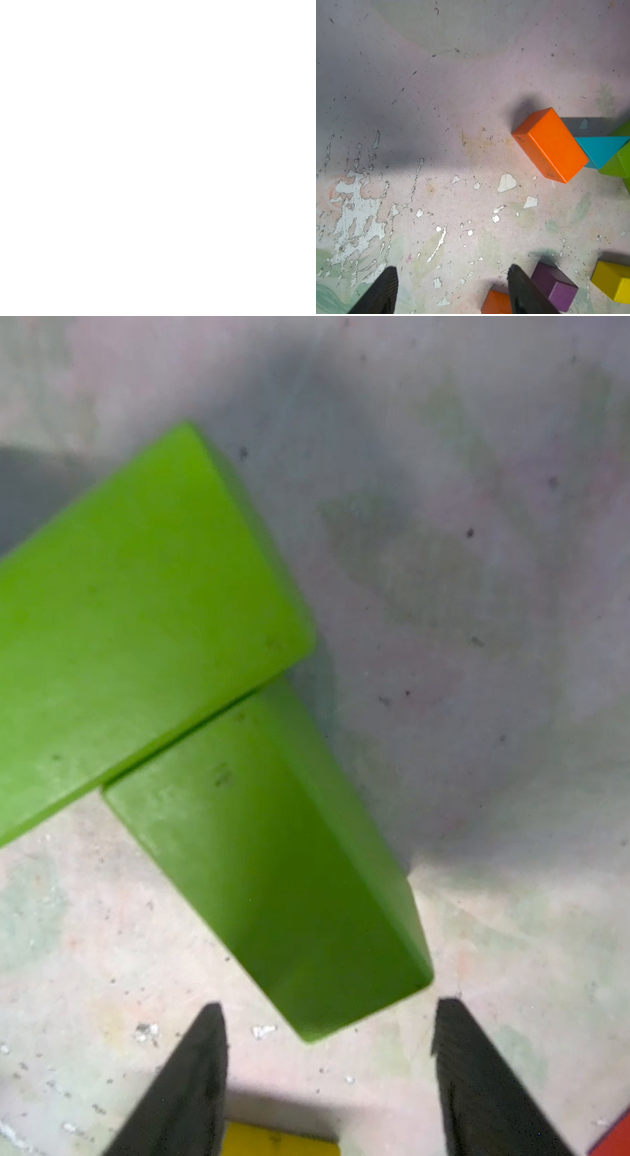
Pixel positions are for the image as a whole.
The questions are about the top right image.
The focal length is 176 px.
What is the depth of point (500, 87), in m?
0.166
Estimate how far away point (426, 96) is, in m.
0.159
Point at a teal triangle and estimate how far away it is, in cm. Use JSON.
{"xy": [602, 152], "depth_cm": 15.8}
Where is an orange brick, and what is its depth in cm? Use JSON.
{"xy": [550, 144], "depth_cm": 14.9}
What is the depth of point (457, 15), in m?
0.153
